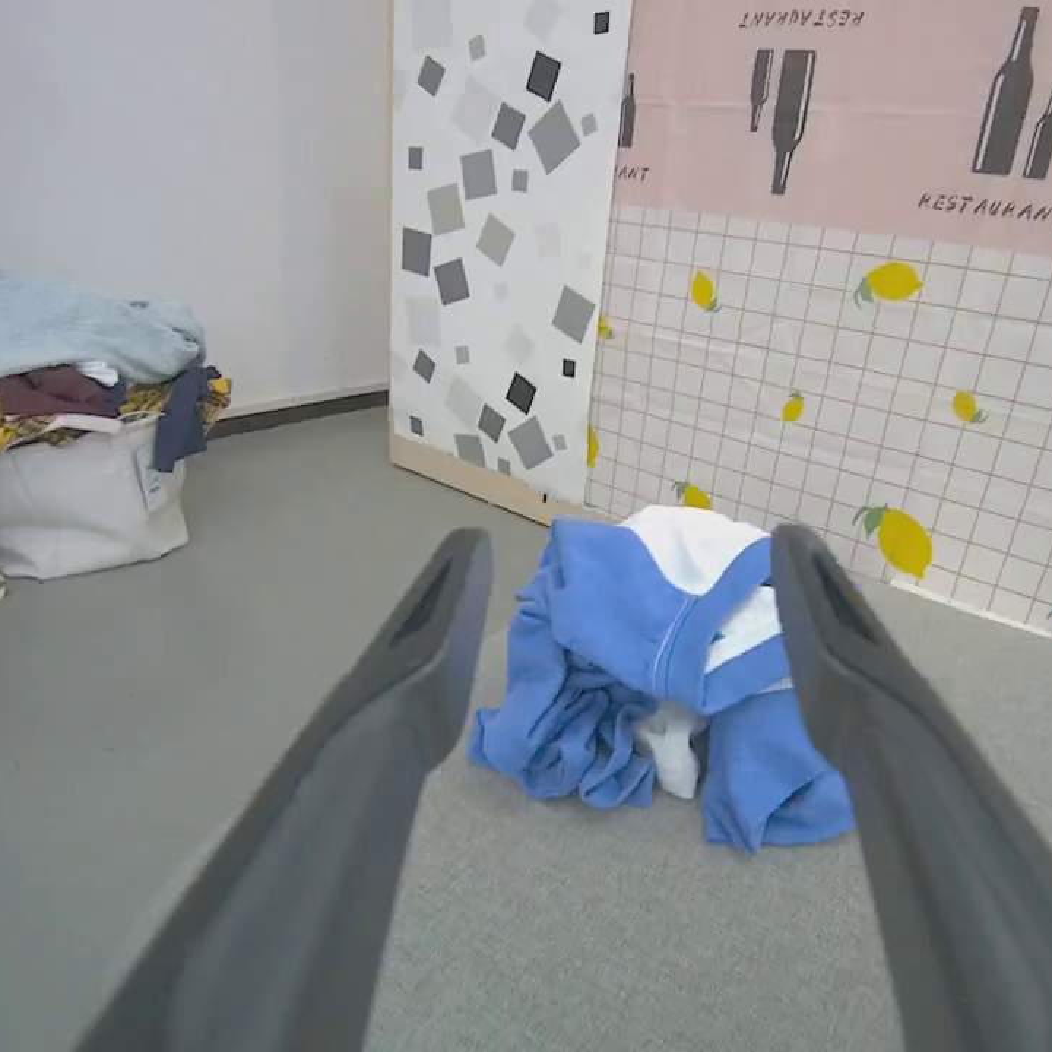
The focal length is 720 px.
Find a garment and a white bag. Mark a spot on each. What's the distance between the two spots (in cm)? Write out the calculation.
Garment: at (664, 688), depth ≈ 30.7 cm
White bag: at (59, 496), depth ≈ 106.2 cm
Difference in the image plane ≈ 84.5 cm
Depth difference = 106.2 − 30.7 = 75.5 cm
Distance = √(difference in the image plane² + depth difference²) = √(84.5² + 75.5²) = 113.3 cm
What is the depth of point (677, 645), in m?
0.315
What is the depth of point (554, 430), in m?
1.327
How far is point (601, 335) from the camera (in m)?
1.220
